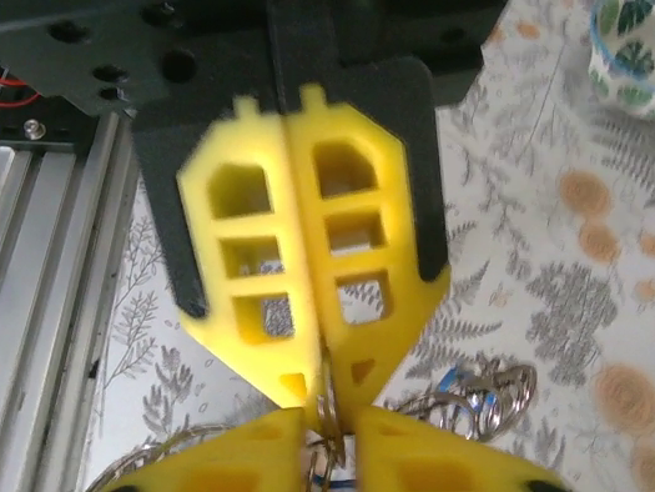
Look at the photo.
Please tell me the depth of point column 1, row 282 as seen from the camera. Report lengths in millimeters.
290 mm
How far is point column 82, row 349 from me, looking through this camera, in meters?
0.280 m
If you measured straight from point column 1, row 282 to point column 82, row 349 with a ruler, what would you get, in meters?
0.067 m
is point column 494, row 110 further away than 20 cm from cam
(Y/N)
Y
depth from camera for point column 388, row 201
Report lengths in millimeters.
88 mm
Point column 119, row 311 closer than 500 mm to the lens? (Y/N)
Y
